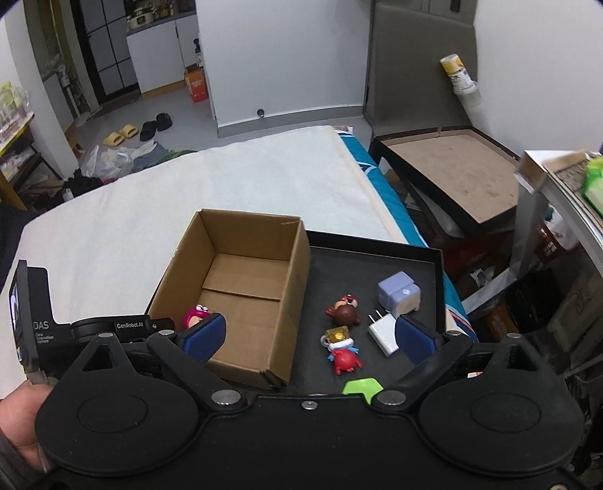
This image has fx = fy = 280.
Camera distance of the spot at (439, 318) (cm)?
35.7 cm, roughly.

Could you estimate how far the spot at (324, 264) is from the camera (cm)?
About 43.3 cm from the camera.

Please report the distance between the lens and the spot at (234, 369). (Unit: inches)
Close to 9.8 in.

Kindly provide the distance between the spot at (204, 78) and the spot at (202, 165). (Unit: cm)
Roughly 172.1 cm in a straight line.

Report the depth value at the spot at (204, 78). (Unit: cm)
It's roughly 178.7 cm from the lens.

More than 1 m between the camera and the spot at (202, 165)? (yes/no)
No

